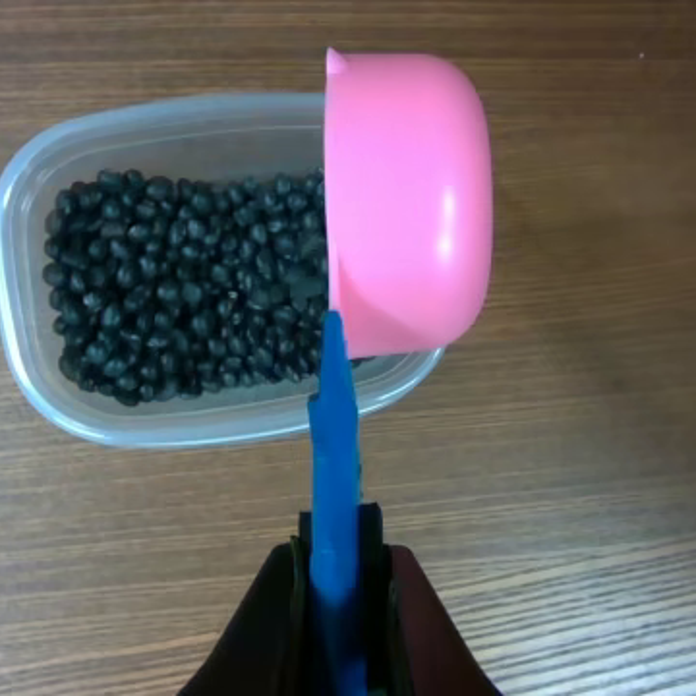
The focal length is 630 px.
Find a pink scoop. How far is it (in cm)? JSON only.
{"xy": [410, 190], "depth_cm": 13.1}
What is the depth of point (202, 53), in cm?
29.1
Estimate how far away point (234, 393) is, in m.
0.26
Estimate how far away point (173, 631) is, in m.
0.29
